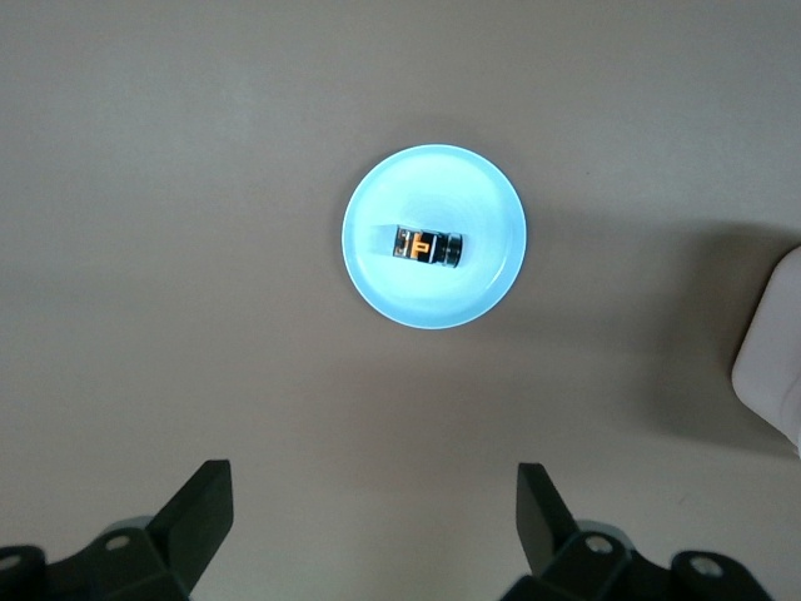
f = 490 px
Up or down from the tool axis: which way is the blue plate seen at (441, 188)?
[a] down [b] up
[b] up
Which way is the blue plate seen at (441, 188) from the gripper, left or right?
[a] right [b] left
[a] right
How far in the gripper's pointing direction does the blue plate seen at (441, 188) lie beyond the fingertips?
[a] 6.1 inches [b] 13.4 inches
[b] 13.4 inches
